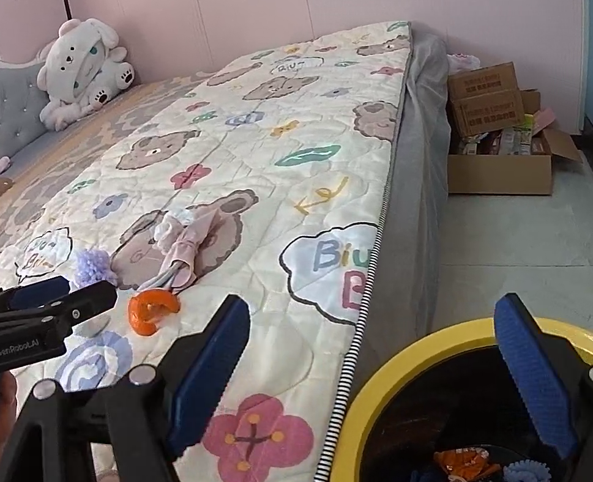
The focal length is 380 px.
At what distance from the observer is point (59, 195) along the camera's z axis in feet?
2.780

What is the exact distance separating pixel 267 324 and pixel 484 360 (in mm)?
207

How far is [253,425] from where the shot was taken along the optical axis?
270 millimetres

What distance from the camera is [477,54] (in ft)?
4.285

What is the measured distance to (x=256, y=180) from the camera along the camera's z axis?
57.6cm

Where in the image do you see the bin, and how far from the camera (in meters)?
(372, 449), 0.286 meters

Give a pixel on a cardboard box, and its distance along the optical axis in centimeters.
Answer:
(500, 144), 129.9 centimeters

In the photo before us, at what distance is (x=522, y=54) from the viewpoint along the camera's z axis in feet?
3.986

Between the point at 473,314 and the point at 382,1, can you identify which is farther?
the point at 382,1

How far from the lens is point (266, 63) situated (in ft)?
4.623

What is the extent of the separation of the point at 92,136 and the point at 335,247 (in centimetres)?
145.2

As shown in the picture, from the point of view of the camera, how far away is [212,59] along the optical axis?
1.823 metres

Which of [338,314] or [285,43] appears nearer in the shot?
[338,314]

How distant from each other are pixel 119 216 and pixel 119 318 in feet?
0.907

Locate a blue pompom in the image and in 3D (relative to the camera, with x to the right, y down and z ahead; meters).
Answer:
(525, 480), at (0.244, 0.297, 0.316)

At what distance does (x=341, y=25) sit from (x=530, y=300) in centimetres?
135.3

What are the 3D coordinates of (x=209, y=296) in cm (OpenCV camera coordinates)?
(-9.4, 6.0, 39.3)

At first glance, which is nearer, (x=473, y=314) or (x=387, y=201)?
(x=387, y=201)

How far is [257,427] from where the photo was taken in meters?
0.268

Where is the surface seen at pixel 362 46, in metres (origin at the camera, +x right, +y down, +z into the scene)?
(0.224, -0.719, 1.248)
